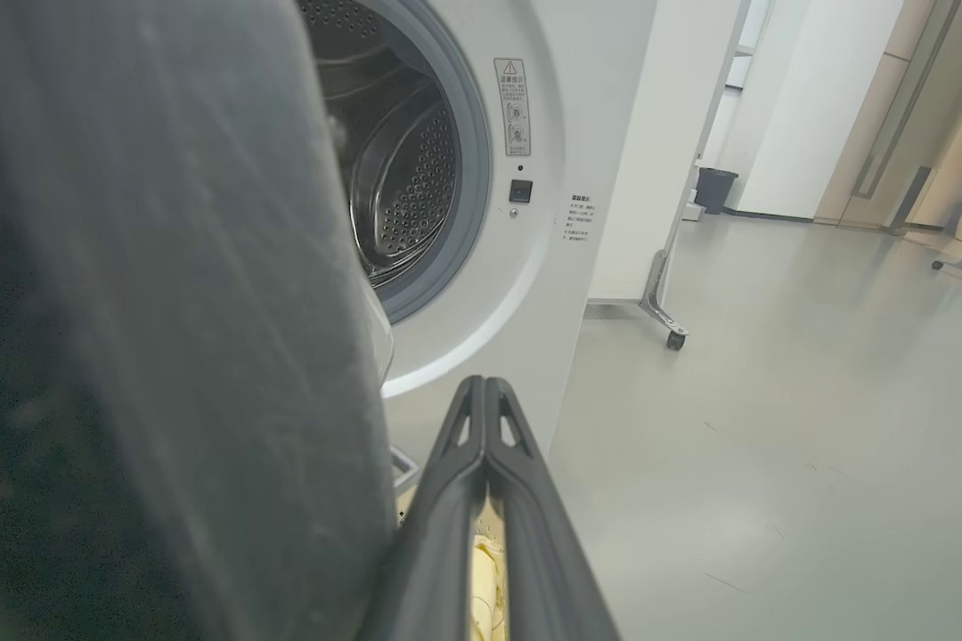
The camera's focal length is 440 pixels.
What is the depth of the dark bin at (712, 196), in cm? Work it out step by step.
True size ≈ 28.9 cm
Endpoints: (709, 213), (719, 170)
Apparent size = √((719 − 709)² + (213 − 170)²) = 44 px
Depth = focal length × true size ÷ apparent size = 440 × 28.9 ÷ 44 = 289.0 cm
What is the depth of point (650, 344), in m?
1.24
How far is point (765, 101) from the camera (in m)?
2.83
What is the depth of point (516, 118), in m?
0.40
